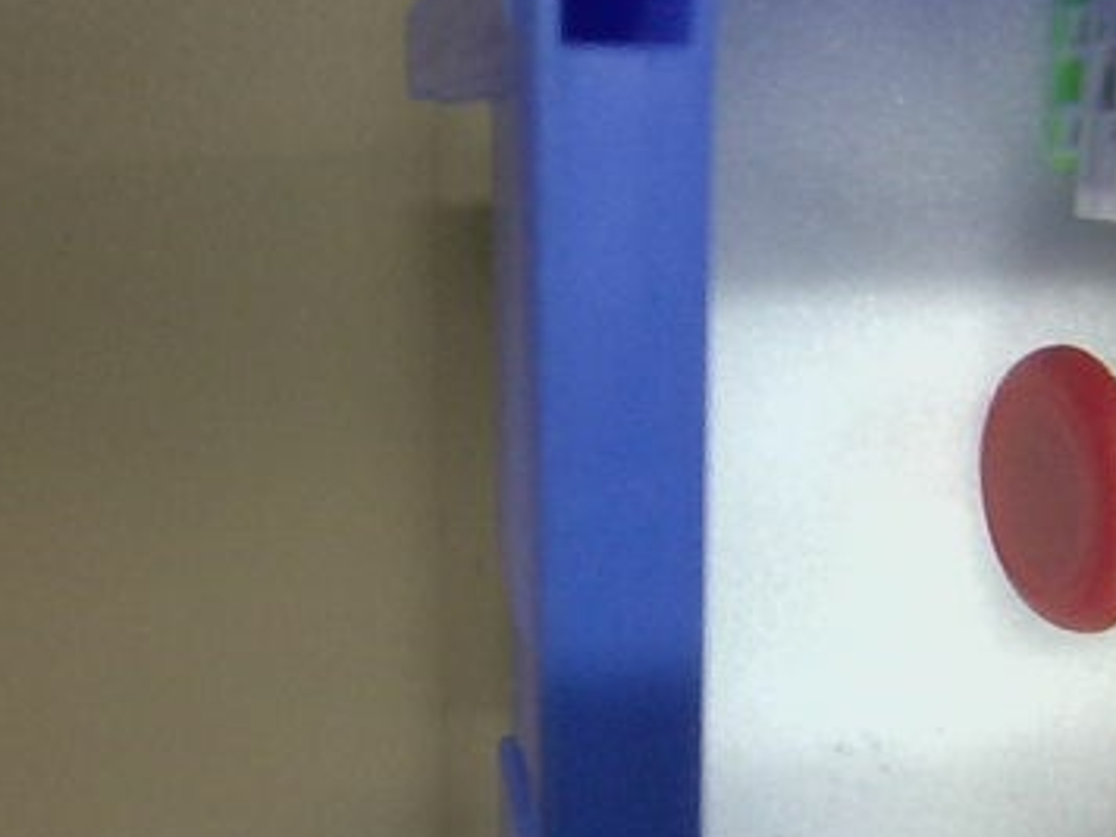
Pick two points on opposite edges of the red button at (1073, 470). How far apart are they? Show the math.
Actual span ≈ 4.8 cm
Edge pixels: (1073, 346), (1073, 631)
Span in pixels = 631 − 346 = 285 px
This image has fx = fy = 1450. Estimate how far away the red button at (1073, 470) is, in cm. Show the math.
Depth = focal length × actual span / span in pixels = 1450 × 4.8 / 285 = 24.4 cm
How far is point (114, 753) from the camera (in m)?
0.302
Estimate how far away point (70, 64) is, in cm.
27.8
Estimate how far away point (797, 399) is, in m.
0.262
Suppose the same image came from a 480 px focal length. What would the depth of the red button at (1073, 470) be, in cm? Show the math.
Depth = focal length × actual span / span in pixels = 480 × 4.8 / 285 = 8.1 cm
